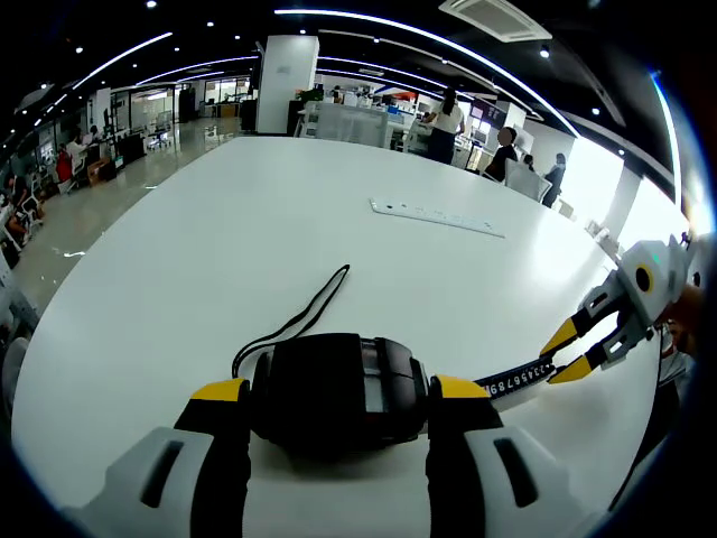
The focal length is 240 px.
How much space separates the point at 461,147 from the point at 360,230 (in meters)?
3.356

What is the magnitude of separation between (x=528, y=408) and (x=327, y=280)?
0.785ft

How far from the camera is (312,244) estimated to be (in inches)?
10.71

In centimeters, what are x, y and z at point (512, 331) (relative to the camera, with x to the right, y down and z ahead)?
(18.8, 6.7, 21.7)

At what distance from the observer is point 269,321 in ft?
0.603

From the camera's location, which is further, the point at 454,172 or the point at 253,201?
the point at 454,172

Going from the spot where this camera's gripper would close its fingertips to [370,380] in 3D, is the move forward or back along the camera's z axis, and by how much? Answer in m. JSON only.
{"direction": "back", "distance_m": 0.031}

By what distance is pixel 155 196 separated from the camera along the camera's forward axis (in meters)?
0.315

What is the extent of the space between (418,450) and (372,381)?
9.4 centimetres

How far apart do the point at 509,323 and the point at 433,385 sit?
0.640 ft

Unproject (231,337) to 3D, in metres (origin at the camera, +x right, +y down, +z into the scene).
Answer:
(-0.092, 0.051, 0.164)

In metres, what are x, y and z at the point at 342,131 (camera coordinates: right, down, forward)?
(-0.041, -0.913, 1.334)

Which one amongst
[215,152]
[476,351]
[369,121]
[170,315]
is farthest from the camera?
[369,121]

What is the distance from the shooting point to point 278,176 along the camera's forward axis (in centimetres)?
42.9

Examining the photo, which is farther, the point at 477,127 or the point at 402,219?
the point at 477,127

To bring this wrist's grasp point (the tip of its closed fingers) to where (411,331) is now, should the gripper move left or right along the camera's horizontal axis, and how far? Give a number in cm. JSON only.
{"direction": "right", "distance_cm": 5.3}

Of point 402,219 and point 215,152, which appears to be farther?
point 215,152

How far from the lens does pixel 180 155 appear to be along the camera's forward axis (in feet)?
9.236

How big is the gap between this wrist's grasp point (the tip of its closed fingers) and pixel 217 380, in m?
0.099

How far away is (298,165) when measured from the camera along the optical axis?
501 mm

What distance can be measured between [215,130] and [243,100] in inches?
41.89

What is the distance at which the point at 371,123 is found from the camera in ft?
4.311

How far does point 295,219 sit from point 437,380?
0.888 feet

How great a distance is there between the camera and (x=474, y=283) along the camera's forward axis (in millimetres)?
271

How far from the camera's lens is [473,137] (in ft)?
9.097

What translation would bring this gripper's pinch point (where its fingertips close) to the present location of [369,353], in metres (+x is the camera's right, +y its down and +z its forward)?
(0.005, -0.025, -0.023)

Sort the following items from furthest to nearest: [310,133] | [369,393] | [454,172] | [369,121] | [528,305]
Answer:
1. [310,133]
2. [369,121]
3. [454,172]
4. [528,305]
5. [369,393]
